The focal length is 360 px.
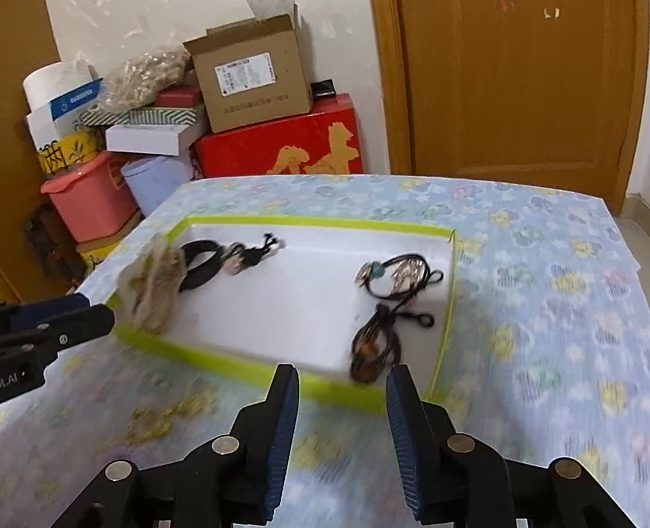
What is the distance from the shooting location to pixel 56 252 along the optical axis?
2.578ft

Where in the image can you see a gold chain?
[167, 417]

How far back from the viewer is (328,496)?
0.167 m

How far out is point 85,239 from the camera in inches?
33.51

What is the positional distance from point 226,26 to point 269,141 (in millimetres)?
346

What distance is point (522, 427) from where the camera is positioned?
172 millimetres

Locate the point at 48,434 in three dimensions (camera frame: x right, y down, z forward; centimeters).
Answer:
(-24.1, 14.0, 21.5)

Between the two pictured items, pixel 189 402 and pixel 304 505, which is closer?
pixel 304 505

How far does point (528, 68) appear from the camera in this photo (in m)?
0.783

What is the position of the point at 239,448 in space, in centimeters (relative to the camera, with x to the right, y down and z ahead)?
(-2.0, 4.1, 7.2)

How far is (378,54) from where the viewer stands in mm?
835

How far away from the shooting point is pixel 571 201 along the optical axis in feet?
1.091

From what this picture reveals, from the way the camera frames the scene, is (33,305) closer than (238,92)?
Yes

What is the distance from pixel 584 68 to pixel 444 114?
49.5 cm

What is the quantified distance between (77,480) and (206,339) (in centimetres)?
16.0

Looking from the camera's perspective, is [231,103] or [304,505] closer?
[304,505]

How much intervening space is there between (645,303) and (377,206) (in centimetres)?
28.5

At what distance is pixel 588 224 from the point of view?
0.979ft
